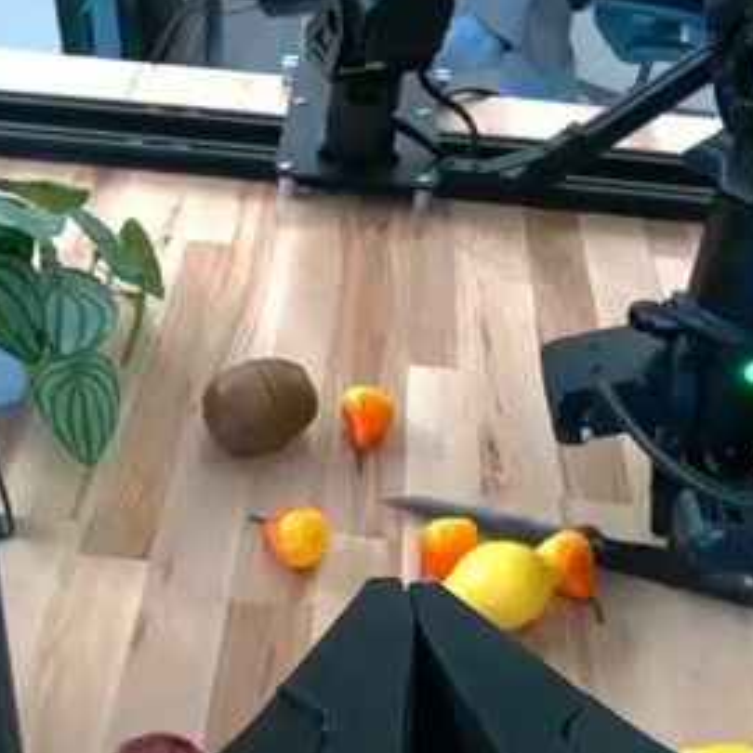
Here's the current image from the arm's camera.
(1) 1.2 inches of clearance, enough for the brownish-green oval fruit? Answer yes or no.
Solution: no
(2) what is distance of the knife to the camera
Use inches. Number only.
Solution: 18.9
